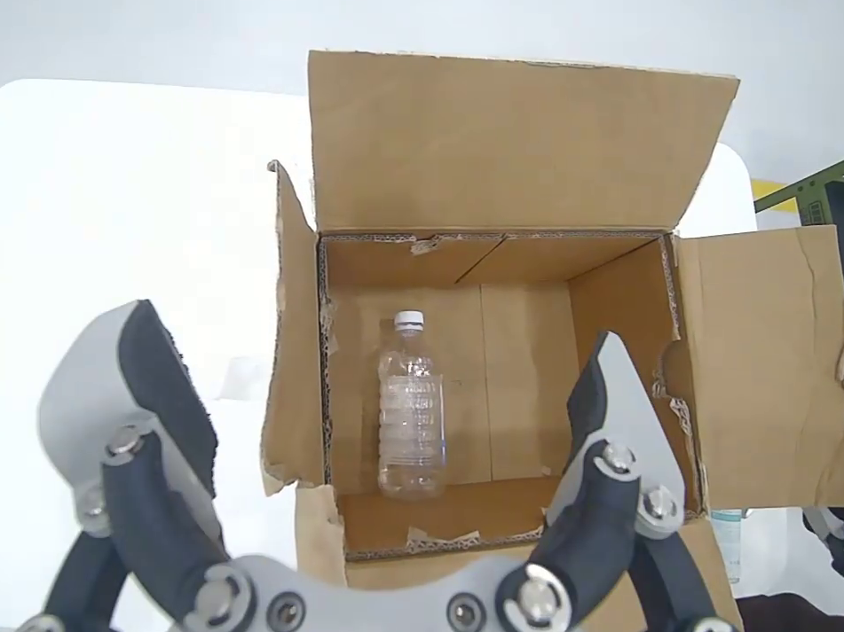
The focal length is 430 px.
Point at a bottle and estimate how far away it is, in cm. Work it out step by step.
Position in the image: (414, 452)
Endpoints: (380, 404), (442, 404)
Apparent span = 442 - 380 = 62 px
True span ~ 6.1 cm
Depth = focal length * true span / apparent span = 430 * 6.1 / 62 = 42.3 cm
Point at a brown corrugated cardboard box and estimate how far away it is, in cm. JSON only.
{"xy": [516, 202], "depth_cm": 32.4}
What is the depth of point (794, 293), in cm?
32.8
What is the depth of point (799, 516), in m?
1.15
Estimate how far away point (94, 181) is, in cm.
46.1
